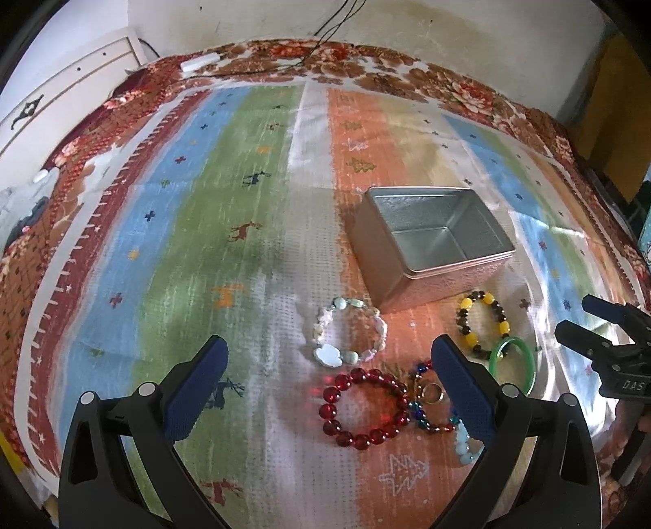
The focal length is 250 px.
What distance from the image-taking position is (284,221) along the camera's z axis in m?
0.26

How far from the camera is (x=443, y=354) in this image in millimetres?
97

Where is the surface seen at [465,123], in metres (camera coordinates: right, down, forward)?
(0.390, -0.417, 0.553)

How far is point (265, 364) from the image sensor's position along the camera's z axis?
0.594 feet

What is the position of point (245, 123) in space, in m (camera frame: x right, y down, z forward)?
(-0.152, -0.263, 0.377)

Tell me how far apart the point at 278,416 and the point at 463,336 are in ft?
0.61

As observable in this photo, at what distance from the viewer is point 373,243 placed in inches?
8.25

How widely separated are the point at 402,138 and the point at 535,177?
43.7 cm

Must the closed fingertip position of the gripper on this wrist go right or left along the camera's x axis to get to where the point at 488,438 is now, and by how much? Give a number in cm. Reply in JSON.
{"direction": "right", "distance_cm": 4.8}

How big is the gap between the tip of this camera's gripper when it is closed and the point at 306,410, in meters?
0.08

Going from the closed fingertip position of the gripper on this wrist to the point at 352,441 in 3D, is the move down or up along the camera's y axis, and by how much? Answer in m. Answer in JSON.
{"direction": "down", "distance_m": 0.094}

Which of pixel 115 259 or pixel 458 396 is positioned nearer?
pixel 458 396

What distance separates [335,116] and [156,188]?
345mm

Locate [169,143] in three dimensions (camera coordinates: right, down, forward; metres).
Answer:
(-0.281, -0.219, 0.330)

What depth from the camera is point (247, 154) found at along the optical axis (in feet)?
1.06

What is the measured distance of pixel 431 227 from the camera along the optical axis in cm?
29.1

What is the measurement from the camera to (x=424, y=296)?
8.34 inches

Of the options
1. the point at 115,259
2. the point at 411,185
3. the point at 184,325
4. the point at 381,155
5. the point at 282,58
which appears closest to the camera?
the point at 184,325

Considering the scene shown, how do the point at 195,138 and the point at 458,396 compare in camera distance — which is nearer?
the point at 458,396

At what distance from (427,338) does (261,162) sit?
0.30 metres

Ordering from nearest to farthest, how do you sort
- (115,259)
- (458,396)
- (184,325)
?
(458,396) < (184,325) < (115,259)

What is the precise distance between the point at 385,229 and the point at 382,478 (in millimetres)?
199

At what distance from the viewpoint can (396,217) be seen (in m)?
0.26

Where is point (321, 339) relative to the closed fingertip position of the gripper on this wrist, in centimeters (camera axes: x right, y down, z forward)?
(-0.7, 2.3, 7.0)

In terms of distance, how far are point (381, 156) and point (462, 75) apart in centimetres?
82.6

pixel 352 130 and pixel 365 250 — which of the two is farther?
pixel 352 130

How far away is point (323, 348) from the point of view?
0.632 ft
